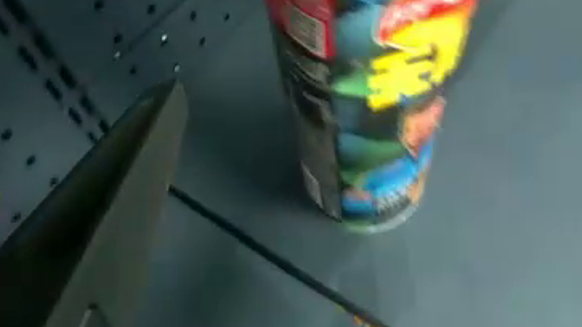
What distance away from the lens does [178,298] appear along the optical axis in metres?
0.287

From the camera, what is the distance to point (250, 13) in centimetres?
37.7

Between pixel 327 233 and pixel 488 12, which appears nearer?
pixel 327 233

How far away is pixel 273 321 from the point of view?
10.80 inches

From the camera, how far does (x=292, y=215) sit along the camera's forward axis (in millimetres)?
299

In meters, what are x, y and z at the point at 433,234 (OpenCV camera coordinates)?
(0.077, 0.039, 0.282)

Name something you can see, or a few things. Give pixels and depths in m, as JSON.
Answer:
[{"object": "chips can", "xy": [380, 16], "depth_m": 0.147}]

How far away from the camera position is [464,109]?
318 millimetres

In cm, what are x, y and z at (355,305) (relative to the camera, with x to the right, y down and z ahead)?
(3.3, 7.1, 27.2)

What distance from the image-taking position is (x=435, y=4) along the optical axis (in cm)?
14.7

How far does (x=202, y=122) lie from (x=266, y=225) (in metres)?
0.081

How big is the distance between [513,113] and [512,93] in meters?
0.015

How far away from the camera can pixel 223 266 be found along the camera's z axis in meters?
0.291

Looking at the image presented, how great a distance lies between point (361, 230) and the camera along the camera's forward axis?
0.946 feet

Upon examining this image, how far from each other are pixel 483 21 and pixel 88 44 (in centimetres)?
25.0

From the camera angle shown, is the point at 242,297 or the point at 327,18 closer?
the point at 327,18

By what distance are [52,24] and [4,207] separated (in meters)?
0.097

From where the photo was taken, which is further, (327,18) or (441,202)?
(441,202)
